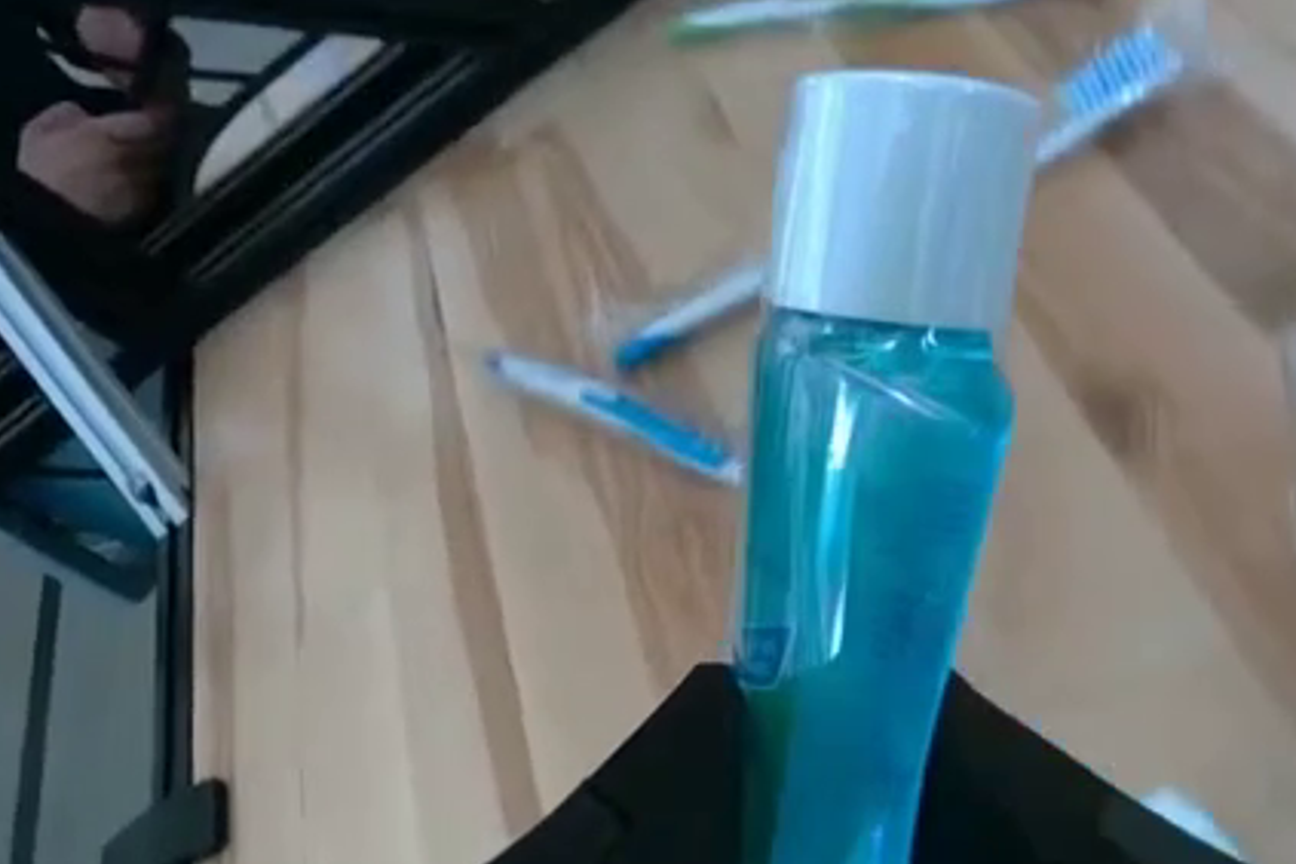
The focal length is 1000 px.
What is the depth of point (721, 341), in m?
0.315
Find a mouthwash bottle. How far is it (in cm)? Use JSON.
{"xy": [911, 148], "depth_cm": 7.8}
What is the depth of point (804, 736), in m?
0.090
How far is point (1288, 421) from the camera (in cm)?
22.3
